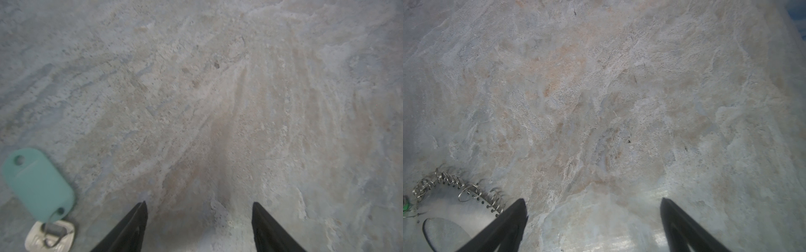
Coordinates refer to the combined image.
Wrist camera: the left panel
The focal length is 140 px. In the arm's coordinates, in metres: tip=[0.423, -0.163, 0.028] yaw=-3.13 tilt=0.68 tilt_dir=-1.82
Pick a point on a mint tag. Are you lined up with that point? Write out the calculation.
Mint tag: pixel (39, 183)
Where the gripper would land if lowered straight down: (195, 202)
Error right in the image: about -0.101 m
Error up in the image: about 0.016 m
Image right, in the arm's axes = (cos(yaw), sin(yaw)) = (cos(-3.13), sin(-3.13)) = (-1.000, -0.012)
Image up, in the arm's axes = (-sin(yaw), cos(yaw)) = (0.012, -1.000)
Move = error right * image right + error up * image up = -0.101 * (-1.000, -0.012) + 0.016 * (0.012, -1.000) = (0.101, -0.015) m
Target = tip + move = (0.423, -0.163) + (0.101, -0.015) = (0.524, -0.178) m
Distance to move = sqrt(0.101^2 + (-0.015)^2) = 0.102 m
Lined up (within 0.02 m)? 0.102 >= 0.02, so no
